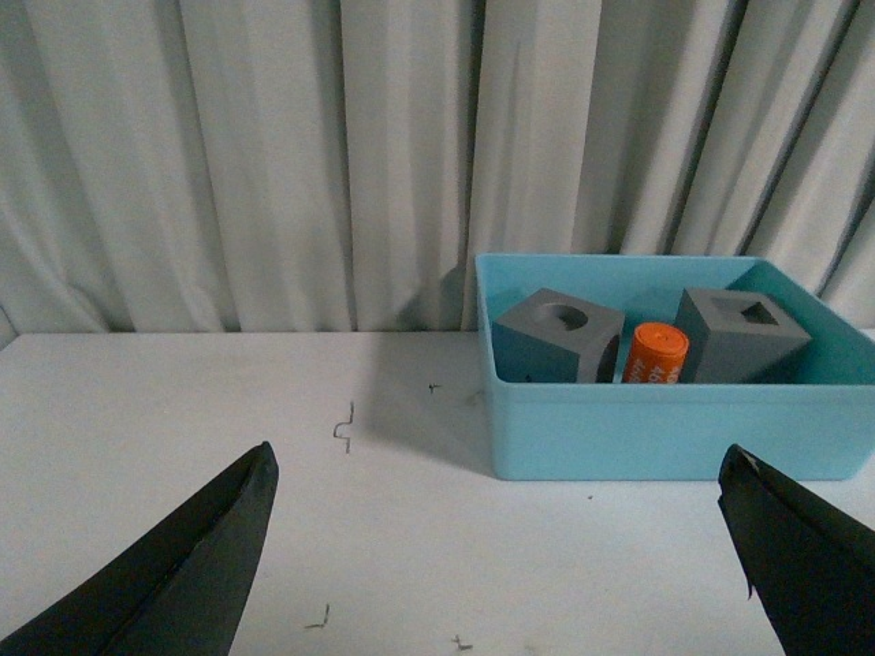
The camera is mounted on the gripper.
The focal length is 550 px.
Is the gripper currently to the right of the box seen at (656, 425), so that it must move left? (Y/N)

N

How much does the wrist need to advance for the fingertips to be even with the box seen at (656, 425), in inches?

9.4 in

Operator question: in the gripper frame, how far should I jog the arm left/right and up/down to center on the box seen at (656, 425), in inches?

right by 6.1 in, down by 7.5 in

